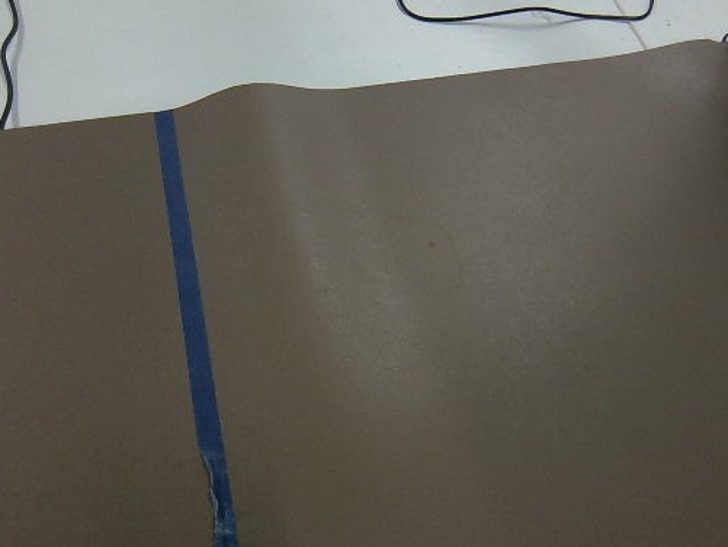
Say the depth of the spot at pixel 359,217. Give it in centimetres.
about 35.4 centimetres
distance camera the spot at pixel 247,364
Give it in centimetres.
about 30.6 centimetres
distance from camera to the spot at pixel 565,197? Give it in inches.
about 14.5 inches
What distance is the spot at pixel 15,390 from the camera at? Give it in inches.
about 11.6 inches
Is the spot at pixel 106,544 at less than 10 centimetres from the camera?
no
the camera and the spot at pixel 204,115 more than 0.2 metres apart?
yes
